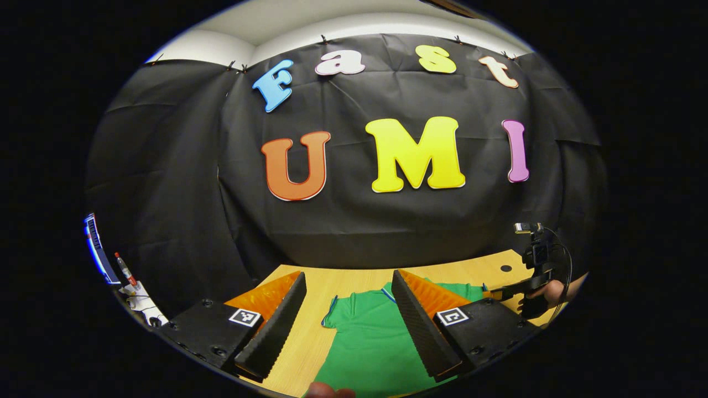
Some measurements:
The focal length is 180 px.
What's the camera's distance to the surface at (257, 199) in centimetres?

67.7 centimetres

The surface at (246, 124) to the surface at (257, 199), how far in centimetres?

42.1 centimetres

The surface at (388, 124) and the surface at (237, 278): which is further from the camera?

the surface at (237, 278)

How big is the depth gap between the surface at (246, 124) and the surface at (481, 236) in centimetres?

9.9 centimetres

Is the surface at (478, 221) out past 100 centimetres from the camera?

no

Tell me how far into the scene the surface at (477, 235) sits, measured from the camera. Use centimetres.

55.8 centimetres

